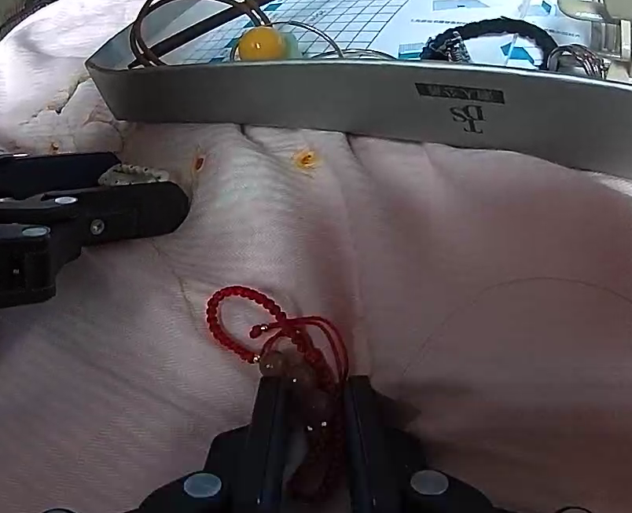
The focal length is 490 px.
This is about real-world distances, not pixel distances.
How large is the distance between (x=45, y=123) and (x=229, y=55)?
113 mm

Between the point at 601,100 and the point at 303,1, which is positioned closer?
the point at 601,100

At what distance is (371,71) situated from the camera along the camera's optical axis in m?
0.125

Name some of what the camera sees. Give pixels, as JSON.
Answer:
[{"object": "red string bracelet", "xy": [288, 344]}]

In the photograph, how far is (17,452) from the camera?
4.21 inches

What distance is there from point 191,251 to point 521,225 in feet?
0.310

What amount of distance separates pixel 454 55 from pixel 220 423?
14.6 centimetres

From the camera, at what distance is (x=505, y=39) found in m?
0.165

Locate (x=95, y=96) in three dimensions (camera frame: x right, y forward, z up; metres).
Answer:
(-0.122, 0.239, 0.090)

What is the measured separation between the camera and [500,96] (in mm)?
110

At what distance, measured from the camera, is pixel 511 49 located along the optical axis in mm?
160

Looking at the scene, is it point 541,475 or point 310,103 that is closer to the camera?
point 541,475

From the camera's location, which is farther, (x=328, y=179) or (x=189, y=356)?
(x=328, y=179)

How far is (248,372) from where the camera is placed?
4.37 inches

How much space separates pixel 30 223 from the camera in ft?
0.397

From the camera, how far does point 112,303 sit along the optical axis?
0.137 metres

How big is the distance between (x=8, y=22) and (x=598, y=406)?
161.0 centimetres

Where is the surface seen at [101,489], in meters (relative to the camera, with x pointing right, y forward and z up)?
(-0.051, 0.096, -0.054)
